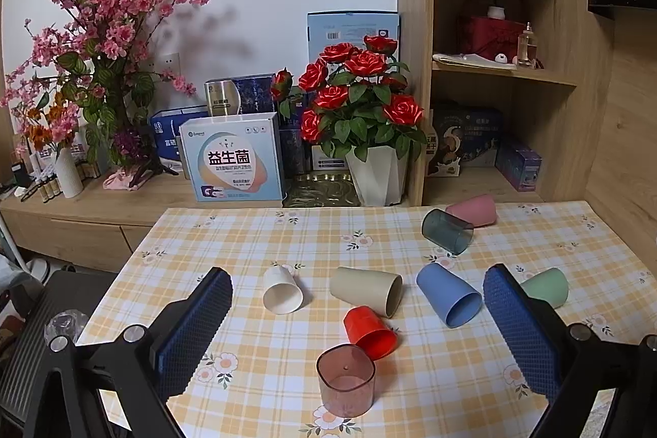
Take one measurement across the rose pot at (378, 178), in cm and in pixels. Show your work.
True size ≈ 13.4 cm
Edges: (352, 176), (405, 176)
Apparent size = 405 - 352 = 53 px
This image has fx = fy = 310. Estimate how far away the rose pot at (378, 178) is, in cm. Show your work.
Distance = focal length × true size / apparent size = 310 × 13.4 / 53 = 78.4 cm
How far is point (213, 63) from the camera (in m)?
0.960
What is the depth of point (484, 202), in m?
0.666
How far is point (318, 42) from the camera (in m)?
0.870
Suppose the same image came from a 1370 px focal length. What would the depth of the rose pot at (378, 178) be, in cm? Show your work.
Distance = focal length × true size / apparent size = 1370 × 13.4 / 53 = 346.4 cm
